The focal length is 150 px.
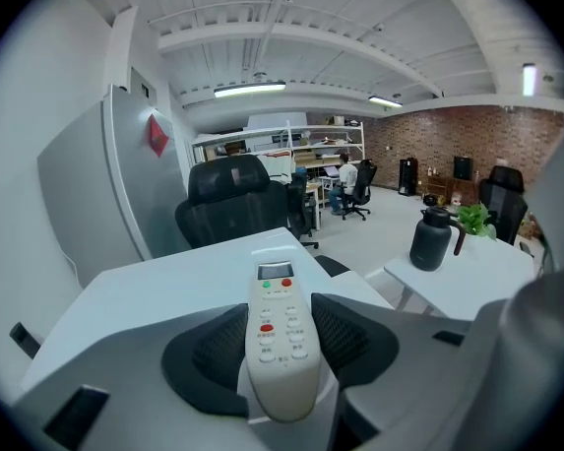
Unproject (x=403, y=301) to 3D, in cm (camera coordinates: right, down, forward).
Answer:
(46.4, 29.3, 44.3)

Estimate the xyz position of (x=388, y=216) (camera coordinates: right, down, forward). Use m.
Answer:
(2.140, -0.183, 2.630)

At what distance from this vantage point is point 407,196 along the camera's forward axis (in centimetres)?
361.3

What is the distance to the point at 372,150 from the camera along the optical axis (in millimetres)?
4346

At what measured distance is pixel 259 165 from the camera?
0.62 meters

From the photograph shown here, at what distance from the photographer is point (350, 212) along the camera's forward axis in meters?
2.87

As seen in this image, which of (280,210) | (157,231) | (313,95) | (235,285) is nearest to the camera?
(235,285)

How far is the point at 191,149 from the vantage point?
7.425 ft

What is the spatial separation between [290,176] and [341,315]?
3.636 ft

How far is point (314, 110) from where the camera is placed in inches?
121.34

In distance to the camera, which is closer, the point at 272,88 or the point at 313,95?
the point at 272,88

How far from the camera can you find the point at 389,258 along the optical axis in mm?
1588

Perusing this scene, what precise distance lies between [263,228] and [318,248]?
1469 mm

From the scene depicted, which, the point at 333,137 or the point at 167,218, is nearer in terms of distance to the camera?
the point at 167,218

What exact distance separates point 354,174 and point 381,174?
9.942 feet

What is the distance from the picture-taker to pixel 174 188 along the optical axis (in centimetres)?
61.7

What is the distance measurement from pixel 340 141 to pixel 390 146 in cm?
223.8

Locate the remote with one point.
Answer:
[280, 332]
